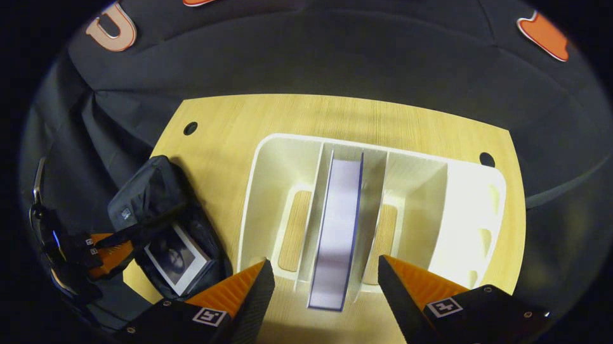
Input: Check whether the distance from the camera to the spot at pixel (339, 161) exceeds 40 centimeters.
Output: No
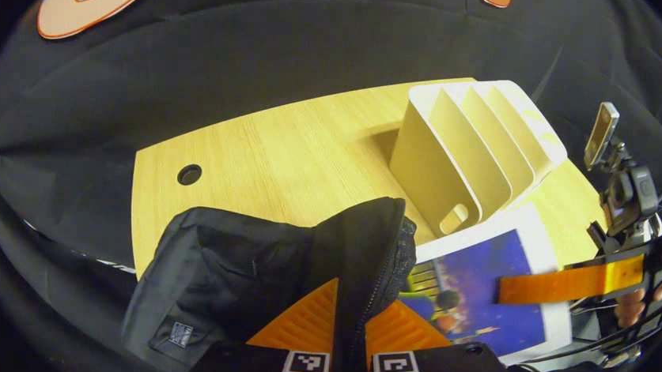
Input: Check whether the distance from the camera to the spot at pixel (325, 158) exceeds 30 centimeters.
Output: Yes
